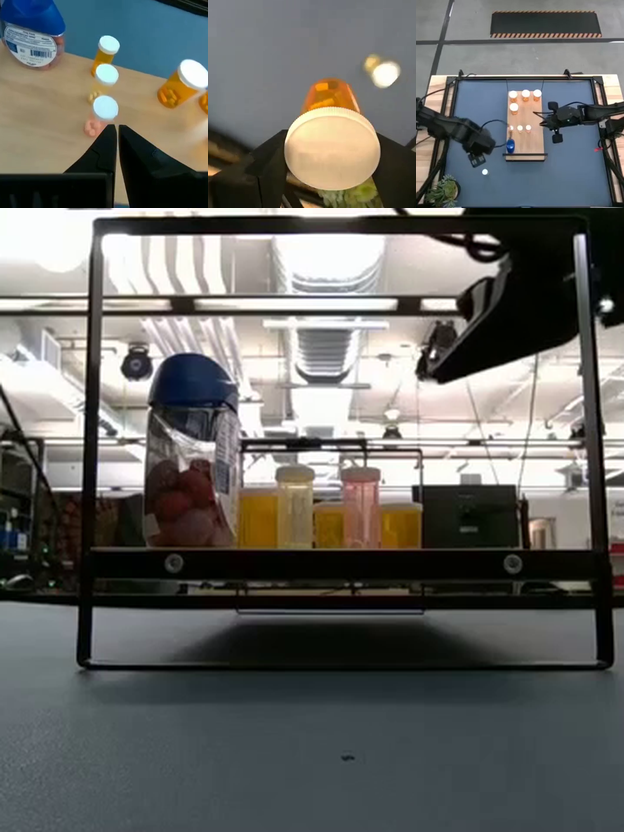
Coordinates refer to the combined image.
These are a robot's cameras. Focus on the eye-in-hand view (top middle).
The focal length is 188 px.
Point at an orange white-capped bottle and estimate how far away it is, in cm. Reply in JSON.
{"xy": [330, 141], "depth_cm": 8.3}
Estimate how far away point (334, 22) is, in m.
0.250
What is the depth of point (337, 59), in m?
0.273
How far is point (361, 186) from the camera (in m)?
0.270
